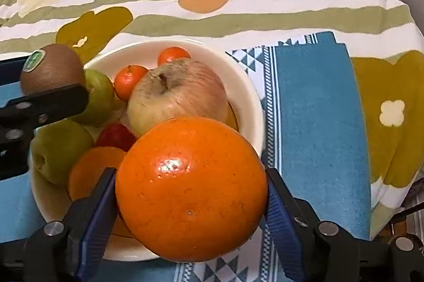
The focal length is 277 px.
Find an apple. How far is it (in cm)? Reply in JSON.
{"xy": [177, 92], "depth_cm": 17.3}
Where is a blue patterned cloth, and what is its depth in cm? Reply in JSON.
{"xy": [315, 113], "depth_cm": 21.0}
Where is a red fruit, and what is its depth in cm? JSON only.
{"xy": [116, 137], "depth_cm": 19.9}
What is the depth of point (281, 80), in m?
0.24
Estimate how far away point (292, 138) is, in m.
0.21
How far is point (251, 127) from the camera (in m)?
0.19
